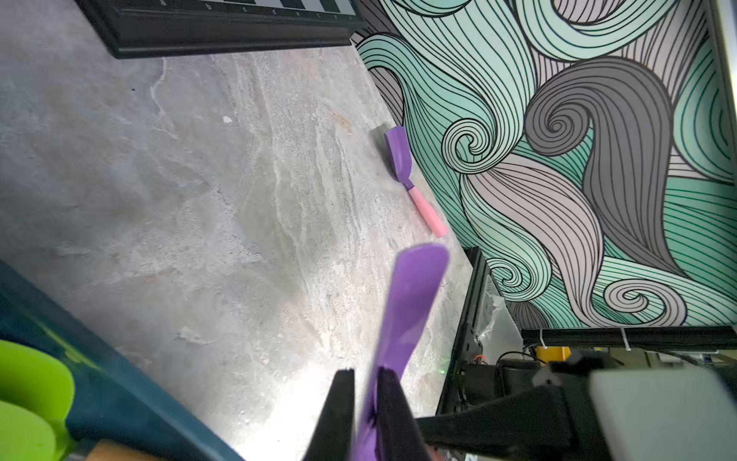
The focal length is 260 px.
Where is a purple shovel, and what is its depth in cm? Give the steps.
Pixel: (397, 141)
Edges: (390, 129), (436, 237)
Size in the image = √((436 - 390)² + (237 - 129)²) = 117 px
True size ≈ 19.7 cm
Distance from the camera = focal length × true size / size in the image = 260 × 19.7 / 117 = 43.8 cm
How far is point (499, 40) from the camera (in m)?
0.428
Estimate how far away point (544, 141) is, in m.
0.474
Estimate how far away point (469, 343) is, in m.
0.465
